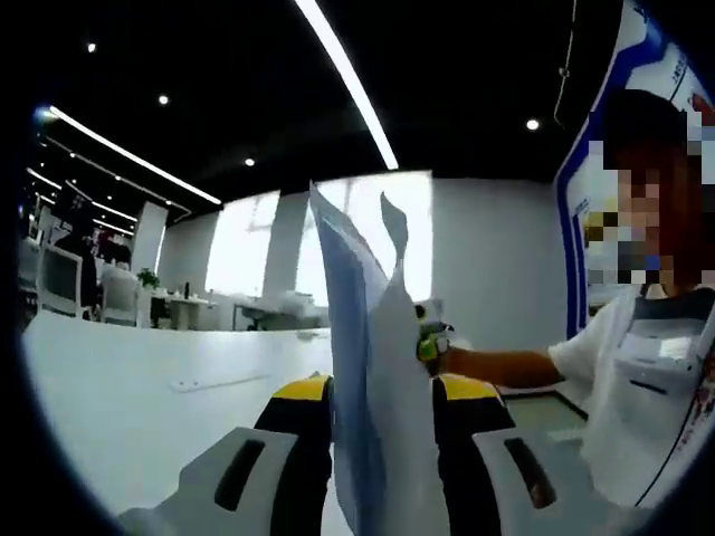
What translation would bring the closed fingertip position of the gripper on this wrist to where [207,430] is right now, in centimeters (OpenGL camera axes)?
(-24.2, -18.0, -8.1)

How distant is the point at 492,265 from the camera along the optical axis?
93.73 inches

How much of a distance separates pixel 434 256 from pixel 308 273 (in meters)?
1.60

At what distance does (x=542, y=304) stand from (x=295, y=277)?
3067 millimetres

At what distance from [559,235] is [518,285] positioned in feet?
2.71

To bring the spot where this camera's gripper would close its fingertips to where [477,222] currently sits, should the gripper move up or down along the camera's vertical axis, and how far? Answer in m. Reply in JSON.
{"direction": "up", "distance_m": 0.579}

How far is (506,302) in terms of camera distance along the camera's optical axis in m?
2.25

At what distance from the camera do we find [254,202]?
3706 mm

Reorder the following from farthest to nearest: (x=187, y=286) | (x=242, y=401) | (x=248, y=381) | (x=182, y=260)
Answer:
(x=182, y=260)
(x=187, y=286)
(x=248, y=381)
(x=242, y=401)

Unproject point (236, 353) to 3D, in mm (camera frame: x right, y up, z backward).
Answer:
(-484, -288, -656)

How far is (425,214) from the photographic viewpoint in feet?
8.97

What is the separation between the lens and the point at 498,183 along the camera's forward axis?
252.1cm

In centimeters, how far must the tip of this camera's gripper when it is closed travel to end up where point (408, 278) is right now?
254.5

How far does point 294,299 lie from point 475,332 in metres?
2.02

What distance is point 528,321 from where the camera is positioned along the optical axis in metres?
2.12

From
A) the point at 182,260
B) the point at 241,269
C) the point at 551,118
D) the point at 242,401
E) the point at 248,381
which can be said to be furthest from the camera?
the point at 182,260

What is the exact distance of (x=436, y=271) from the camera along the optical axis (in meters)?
2.56

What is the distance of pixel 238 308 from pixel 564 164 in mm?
4769

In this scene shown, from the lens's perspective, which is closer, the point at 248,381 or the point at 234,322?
the point at 248,381

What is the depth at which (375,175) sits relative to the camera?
120.21 inches

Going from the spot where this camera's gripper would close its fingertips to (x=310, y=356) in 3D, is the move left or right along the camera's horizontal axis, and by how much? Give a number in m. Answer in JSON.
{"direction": "left", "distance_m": 0.260}

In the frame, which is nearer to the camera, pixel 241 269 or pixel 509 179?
pixel 509 179

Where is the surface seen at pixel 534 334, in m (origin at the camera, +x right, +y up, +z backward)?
(1.672, -0.708, -2.062)

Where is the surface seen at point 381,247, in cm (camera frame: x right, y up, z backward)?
(3.2, 25.4, -281.6)

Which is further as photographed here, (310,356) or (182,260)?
(182,260)

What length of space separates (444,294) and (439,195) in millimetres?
1192

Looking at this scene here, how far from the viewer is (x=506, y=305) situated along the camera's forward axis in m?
2.24
